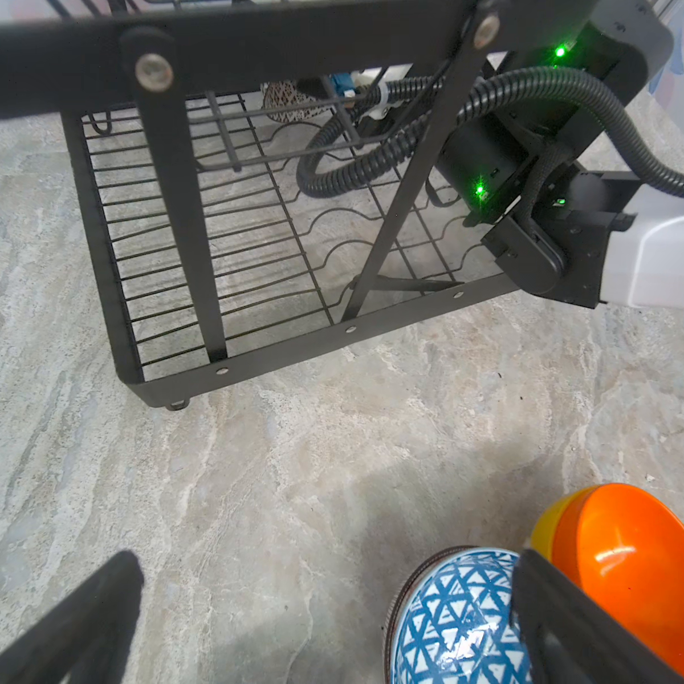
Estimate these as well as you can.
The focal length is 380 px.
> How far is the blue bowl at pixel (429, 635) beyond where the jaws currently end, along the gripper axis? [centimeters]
The blue bowl at pixel (429, 635) is 5.9 cm ahead.
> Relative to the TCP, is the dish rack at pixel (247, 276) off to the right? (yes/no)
No
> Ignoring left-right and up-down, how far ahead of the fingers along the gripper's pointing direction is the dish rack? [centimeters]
Roughly 27.5 cm ahead of the tips.
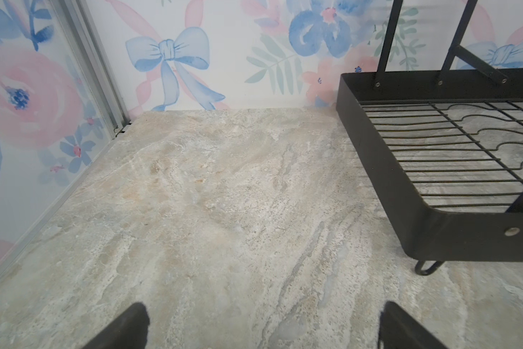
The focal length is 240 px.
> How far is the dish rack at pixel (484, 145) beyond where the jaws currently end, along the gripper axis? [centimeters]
The dish rack is 23.6 cm ahead.
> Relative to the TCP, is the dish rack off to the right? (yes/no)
Yes
